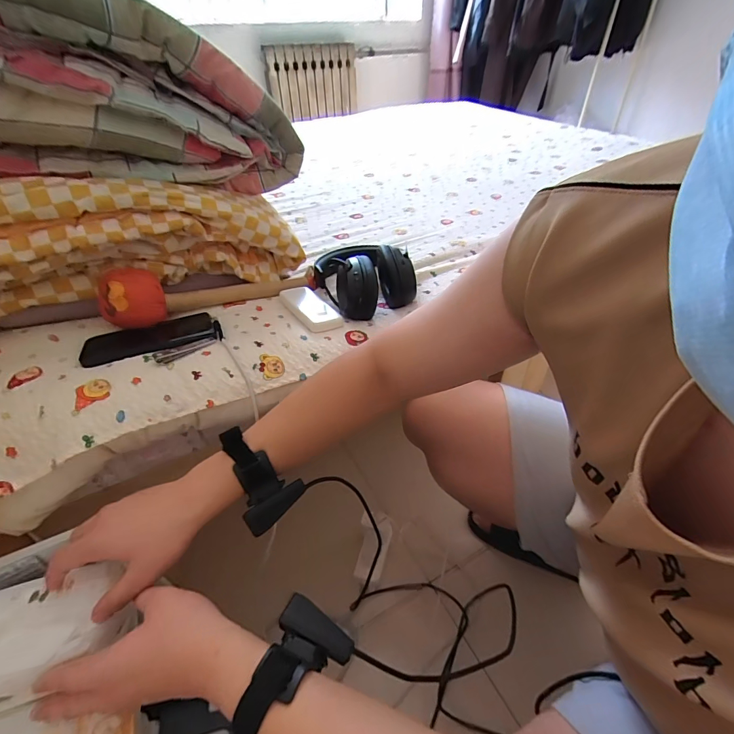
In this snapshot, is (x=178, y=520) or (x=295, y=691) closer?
(x=295, y=691)

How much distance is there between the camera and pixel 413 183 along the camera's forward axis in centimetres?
129.3

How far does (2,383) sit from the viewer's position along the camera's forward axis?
45.0cm

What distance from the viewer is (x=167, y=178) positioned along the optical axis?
0.553m

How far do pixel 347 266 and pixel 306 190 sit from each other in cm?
75.3

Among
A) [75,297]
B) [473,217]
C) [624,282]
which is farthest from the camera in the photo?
[473,217]

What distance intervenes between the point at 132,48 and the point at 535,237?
1.841 feet

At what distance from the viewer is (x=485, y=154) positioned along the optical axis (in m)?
1.538

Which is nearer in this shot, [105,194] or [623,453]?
[623,453]

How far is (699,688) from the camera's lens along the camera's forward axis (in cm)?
19.5

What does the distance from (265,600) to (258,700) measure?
0.472 meters

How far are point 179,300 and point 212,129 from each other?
255 millimetres

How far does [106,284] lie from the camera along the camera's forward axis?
512 millimetres

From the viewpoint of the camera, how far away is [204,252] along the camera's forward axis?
612mm

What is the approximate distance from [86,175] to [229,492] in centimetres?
46.2

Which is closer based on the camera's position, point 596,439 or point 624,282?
point 624,282

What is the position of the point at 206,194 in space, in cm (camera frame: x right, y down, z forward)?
(-24.2, -25.9, 56.7)

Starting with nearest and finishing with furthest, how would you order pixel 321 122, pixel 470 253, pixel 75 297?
1. pixel 75 297
2. pixel 470 253
3. pixel 321 122

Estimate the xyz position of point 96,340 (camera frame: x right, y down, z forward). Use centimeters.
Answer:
(-38.5, -3.8, 53.5)

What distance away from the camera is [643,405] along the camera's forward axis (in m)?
0.225

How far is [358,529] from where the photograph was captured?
0.833 meters

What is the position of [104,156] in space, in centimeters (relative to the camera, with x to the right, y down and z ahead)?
(-36.1, -28.9, 51.8)

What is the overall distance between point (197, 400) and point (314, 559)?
1.611ft
